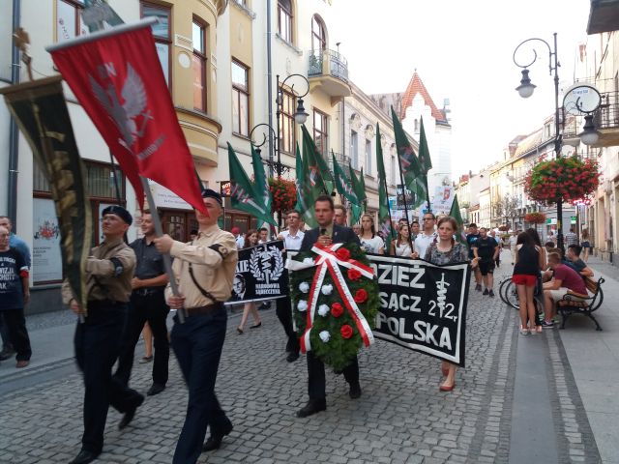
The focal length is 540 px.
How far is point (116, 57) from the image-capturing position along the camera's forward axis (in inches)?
121

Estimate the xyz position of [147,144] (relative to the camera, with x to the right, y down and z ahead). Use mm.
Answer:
(-953, -515, 3203)

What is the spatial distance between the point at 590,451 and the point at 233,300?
590 centimetres

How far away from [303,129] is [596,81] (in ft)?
78.9

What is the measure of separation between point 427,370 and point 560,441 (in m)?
2.11

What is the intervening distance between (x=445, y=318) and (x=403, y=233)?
7573mm

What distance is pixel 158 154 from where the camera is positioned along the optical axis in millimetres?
3215

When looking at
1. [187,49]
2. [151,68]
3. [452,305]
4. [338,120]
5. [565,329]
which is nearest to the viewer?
[151,68]

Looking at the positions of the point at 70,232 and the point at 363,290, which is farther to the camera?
the point at 363,290

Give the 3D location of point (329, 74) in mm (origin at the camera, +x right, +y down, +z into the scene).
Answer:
(896, -7106, 24625)

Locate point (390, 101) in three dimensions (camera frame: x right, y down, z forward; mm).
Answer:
(9449, -15333, 63719)

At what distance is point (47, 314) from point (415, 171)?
7.85 meters

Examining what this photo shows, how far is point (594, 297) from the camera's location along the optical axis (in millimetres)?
8891

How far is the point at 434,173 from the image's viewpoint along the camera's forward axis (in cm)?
6397

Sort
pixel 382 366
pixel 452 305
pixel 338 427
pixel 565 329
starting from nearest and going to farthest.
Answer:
pixel 338 427
pixel 452 305
pixel 382 366
pixel 565 329

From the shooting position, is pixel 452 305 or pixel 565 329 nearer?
pixel 452 305

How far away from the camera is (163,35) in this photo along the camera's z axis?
1421 centimetres

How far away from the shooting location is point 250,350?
24.5 ft

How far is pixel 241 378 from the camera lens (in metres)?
6.00

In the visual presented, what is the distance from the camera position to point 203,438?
3.57 metres

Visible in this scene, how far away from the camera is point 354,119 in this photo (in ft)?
103

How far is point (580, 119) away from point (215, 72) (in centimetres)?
2663

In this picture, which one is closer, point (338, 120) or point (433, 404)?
point (433, 404)
